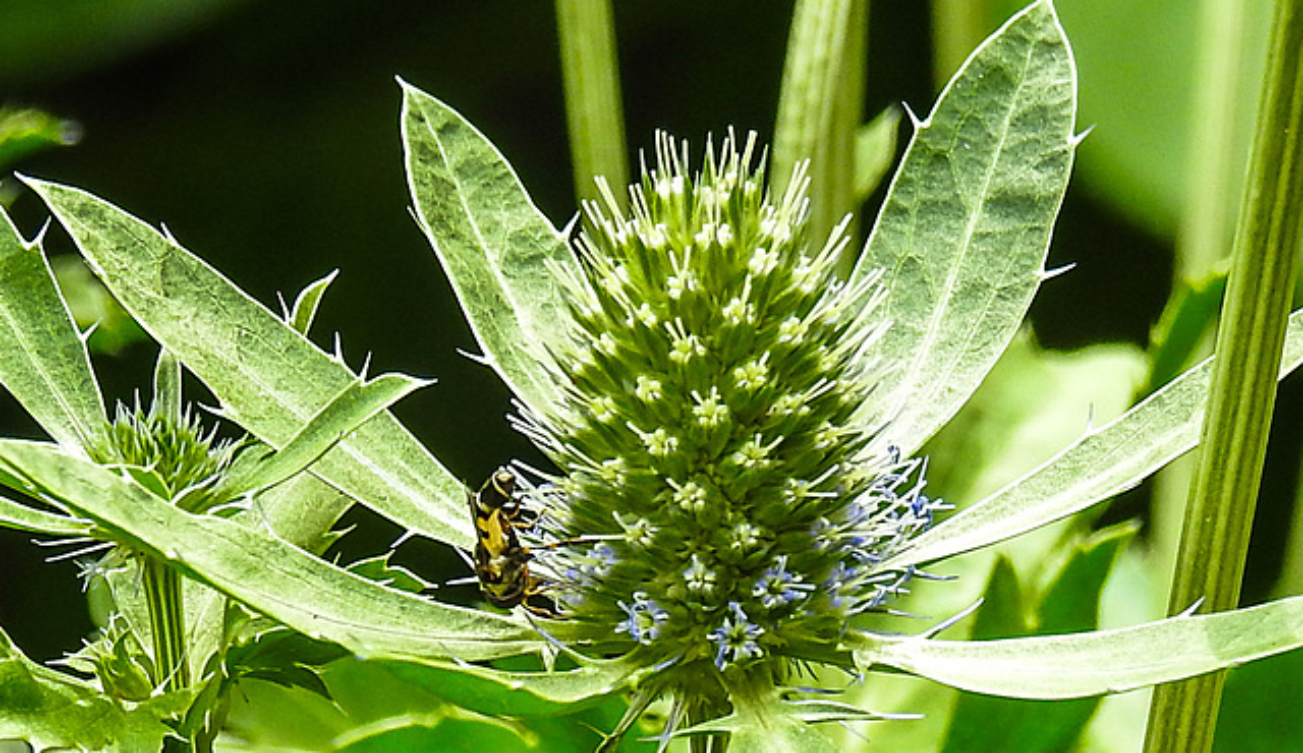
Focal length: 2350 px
will need to grip the spiky flower head @ (719, 428), how wide is it
Answer:
15 mm
what length is the spiky flower head @ (719, 428)
(A) 11 mm
(B) 22 mm
(C) 44 mm
(D) 5 mm
Answer:
(B)
What is the distance between the camera and the green leaf @ (259, 363)?
(A) 94 mm
(B) 440 mm
(C) 204 mm
Answer:
(A)
Not the pixel distance, the real one: how far is the green leaf @ (259, 363) from the spiky flower head @ (719, 428)?
Answer:
19 mm
